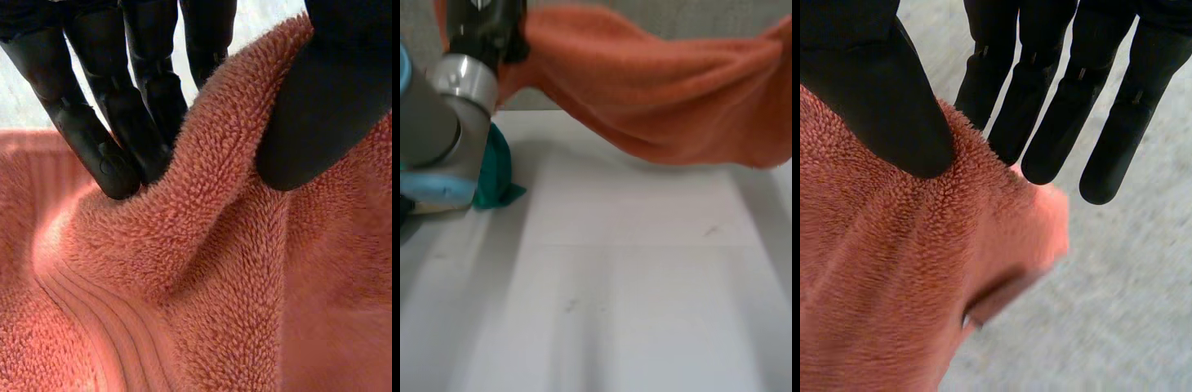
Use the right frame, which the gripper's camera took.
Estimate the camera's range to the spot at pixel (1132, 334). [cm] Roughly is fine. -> 46 cm
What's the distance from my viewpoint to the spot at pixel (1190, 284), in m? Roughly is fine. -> 0.43 m
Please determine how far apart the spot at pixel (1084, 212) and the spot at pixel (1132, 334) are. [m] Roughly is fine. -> 0.19 m
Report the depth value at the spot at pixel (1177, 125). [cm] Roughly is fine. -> 43 cm
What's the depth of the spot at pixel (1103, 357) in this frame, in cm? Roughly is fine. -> 47 cm
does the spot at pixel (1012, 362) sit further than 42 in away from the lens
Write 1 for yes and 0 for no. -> 0
